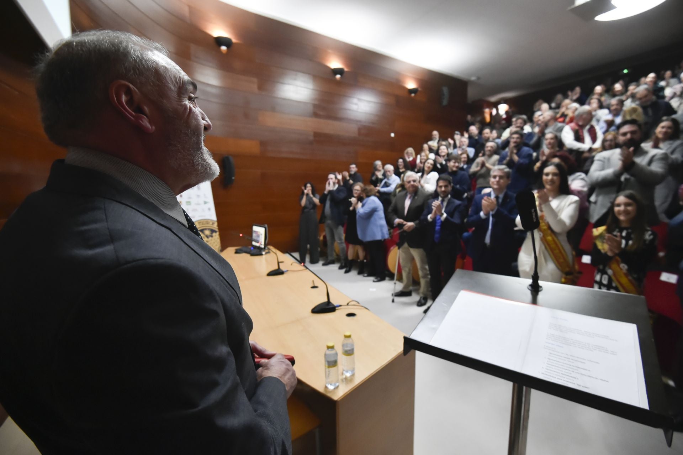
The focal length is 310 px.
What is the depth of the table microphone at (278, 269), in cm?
278.7
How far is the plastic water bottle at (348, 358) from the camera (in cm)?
130.3
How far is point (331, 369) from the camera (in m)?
1.231
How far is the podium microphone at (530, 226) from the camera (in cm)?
111.0
